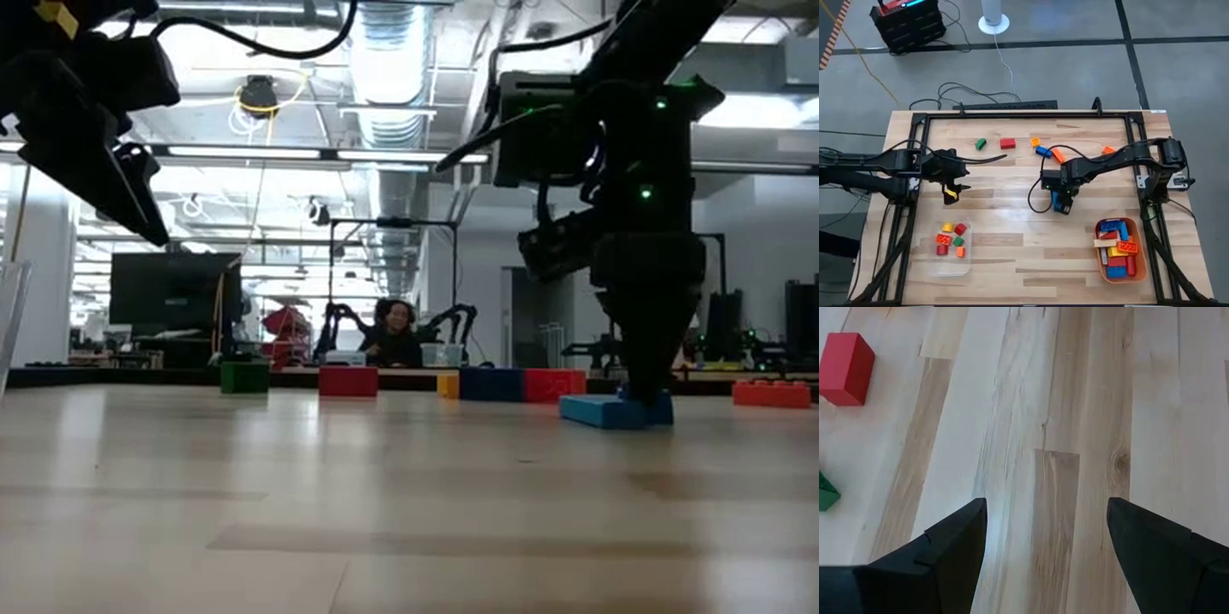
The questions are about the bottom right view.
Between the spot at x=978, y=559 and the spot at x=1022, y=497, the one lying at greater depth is the spot at x=1022, y=497.
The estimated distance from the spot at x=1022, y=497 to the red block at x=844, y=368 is 7.7 inches.
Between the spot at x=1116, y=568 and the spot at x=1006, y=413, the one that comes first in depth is the spot at x=1116, y=568.
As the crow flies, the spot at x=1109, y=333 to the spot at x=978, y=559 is 10.7 inches.
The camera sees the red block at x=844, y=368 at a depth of 9.5 inches.
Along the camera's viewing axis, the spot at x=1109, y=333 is 11.1 inches out.
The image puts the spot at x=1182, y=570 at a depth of 2.5 inches.
